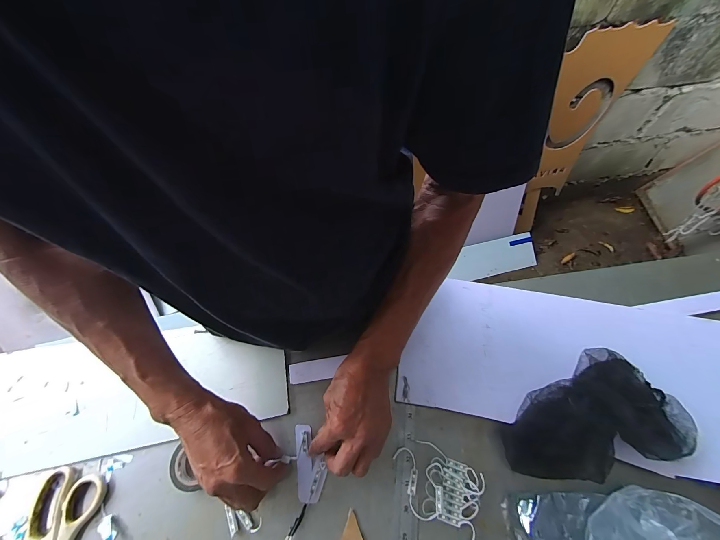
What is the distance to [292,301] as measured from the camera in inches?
11.82

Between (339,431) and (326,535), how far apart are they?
14.0 cm

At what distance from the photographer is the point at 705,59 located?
0.944 m

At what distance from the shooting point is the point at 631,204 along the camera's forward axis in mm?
1525

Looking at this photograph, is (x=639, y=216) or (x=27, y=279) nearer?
(x=27, y=279)

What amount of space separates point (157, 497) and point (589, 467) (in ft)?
1.692

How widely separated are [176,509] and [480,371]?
42.1 centimetres

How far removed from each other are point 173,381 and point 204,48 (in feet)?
1.000

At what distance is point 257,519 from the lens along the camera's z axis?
360 mm

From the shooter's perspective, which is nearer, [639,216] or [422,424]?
[422,424]

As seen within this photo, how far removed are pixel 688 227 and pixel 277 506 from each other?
1.670 meters

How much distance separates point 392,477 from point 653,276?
0.554m

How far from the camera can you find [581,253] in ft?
4.695

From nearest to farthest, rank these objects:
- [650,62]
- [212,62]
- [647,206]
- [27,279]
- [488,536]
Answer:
[212,62], [27,279], [488,536], [650,62], [647,206]

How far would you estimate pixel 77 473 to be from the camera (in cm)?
38.0

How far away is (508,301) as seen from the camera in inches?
18.70

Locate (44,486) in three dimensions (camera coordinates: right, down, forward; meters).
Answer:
(-0.382, 0.263, 0.370)

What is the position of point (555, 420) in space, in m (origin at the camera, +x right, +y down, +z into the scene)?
(0.240, 0.184, 0.375)

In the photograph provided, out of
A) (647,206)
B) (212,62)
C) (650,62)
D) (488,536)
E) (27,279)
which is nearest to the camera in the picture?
(212,62)

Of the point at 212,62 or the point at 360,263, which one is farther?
the point at 360,263

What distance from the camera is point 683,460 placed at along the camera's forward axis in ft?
1.197

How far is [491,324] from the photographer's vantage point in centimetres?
46.2

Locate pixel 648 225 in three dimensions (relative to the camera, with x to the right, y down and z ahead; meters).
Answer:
(1.384, -0.215, 1.469)
